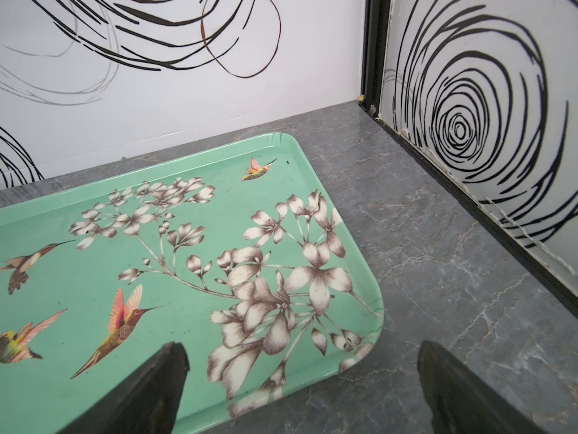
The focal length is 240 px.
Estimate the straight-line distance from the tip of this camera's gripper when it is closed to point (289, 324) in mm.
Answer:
97

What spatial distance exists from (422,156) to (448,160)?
0.050 m

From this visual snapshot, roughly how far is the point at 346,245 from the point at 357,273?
0.085ft

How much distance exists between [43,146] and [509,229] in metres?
0.698

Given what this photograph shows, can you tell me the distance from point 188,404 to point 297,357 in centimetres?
7.7

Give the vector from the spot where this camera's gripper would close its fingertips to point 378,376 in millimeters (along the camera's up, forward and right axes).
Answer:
(-49, 63, 55)

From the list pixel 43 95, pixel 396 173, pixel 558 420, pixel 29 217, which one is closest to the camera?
pixel 558 420

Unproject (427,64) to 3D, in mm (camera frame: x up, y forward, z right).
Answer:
(197, 324, 193)

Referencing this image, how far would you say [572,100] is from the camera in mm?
181

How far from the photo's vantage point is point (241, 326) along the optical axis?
19.3 centimetres

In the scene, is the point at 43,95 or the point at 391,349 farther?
the point at 43,95

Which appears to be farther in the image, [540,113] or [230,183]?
[230,183]

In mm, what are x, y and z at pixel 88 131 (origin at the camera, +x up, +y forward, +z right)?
(137, 433, -341)

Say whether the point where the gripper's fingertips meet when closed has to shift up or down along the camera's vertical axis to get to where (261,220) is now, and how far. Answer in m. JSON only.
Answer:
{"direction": "up", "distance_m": 0.046}

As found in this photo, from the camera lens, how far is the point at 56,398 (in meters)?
0.183

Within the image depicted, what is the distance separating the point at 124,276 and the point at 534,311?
34.7 cm

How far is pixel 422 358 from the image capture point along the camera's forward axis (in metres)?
0.089

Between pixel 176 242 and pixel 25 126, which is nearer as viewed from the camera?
pixel 176 242

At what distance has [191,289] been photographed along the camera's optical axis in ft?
0.733

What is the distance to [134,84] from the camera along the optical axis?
403mm

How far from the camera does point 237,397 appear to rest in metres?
0.162

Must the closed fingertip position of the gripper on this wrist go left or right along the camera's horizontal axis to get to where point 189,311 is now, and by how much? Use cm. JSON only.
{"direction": "left", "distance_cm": 8.8}

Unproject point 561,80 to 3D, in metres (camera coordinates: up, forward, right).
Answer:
(0.104, 0.184, 0.222)

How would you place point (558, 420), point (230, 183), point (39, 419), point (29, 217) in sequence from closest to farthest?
point (558, 420) < point (39, 419) < point (230, 183) < point (29, 217)

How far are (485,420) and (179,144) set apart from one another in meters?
0.515

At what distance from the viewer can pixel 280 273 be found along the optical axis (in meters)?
0.218

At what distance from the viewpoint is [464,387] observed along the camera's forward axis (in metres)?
0.066
